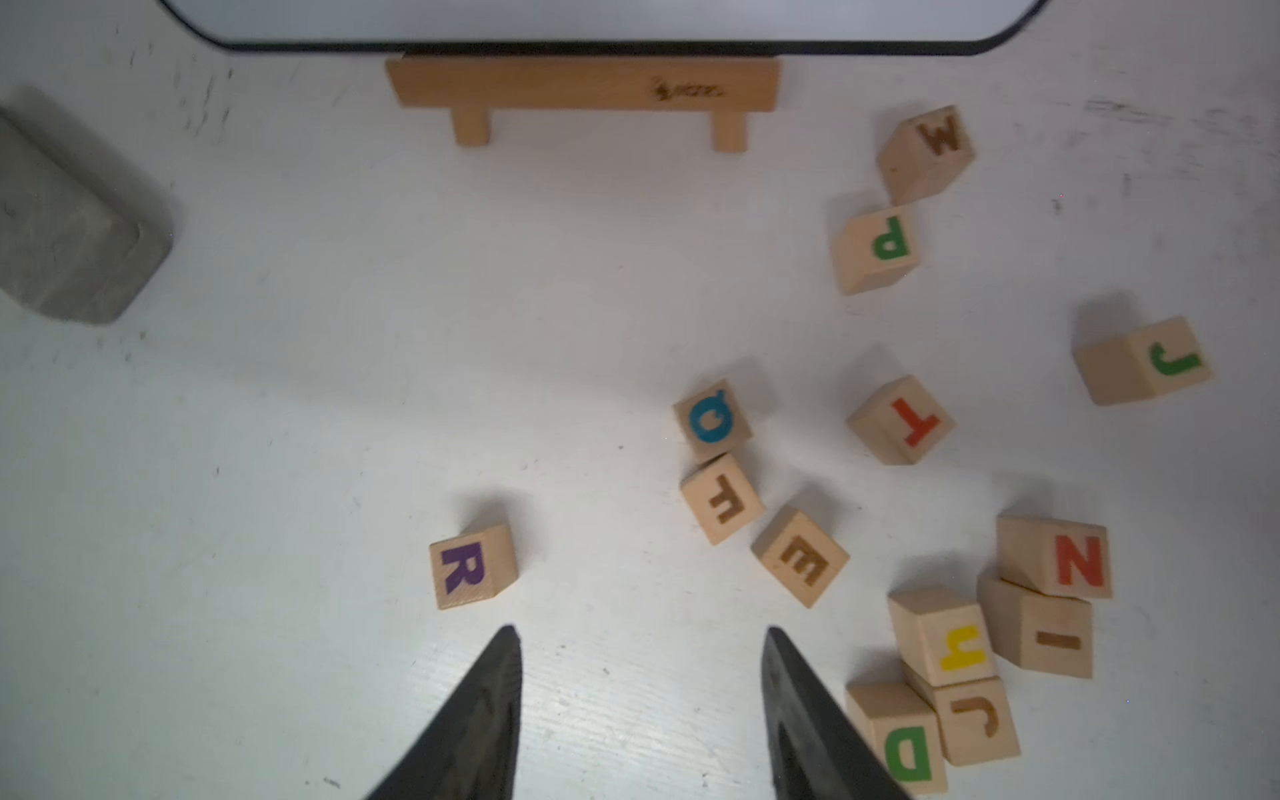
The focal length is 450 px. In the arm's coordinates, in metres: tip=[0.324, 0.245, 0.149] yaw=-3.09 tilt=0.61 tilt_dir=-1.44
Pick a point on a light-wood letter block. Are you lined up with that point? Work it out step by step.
Light-wood letter block: at (895, 721)
Spot straight below the gripper: (661, 544)
Gap right in the picture ~ 0.101 m
Gap up in the picture ~ -0.062 m
Picture right, in the arm's axes = (cos(yaw), sin(yaw)) = (cos(-3.09), sin(-3.09)) = (-0.999, -0.052)
Picture up, in the arm's axes = (-sin(yaw), cos(yaw)) = (0.052, -0.999)
Move = gap right * picture right + gap up * picture up = 0.101 * (-0.999, -0.052) + (-0.062) * (0.052, -0.999) = (-0.104, 0.057) m
Goal = tip + move = (0.324, 0.245) + (-0.104, 0.057) = (0.220, 0.302) m
Length of the move = sqrt((-0.104)**2 + 0.057**2) = 0.119 m
Lined up (within 0.02 m)? 0.119 >= 0.02, so no
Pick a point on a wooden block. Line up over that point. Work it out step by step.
Wooden block: at (927, 154)
Spot straight below the gripper: (661, 544)
Gap right in the picture ~ 0.134 m
Gap up in the picture ~ 0.184 m
Picture right, in the arm's axes = (cos(yaw), sin(yaw)) = (cos(-3.09), sin(-3.09)) = (-0.999, -0.052)
Picture up, in the arm's axes = (-sin(yaw), cos(yaw)) = (0.052, -0.999)
Move = gap right * picture right + gap up * picture up = 0.134 * (-0.999, -0.052) + 0.184 * (0.052, -0.999) = (-0.124, -0.191) m
Goal = tip + move = (0.324, 0.245) + (-0.124, -0.191) = (0.200, 0.054) m
Length of the move = sqrt((-0.124)**2 + (-0.191)**2) = 0.228 m
Lined up already (within 0.02 m)? 0.228 >= 0.02, so no
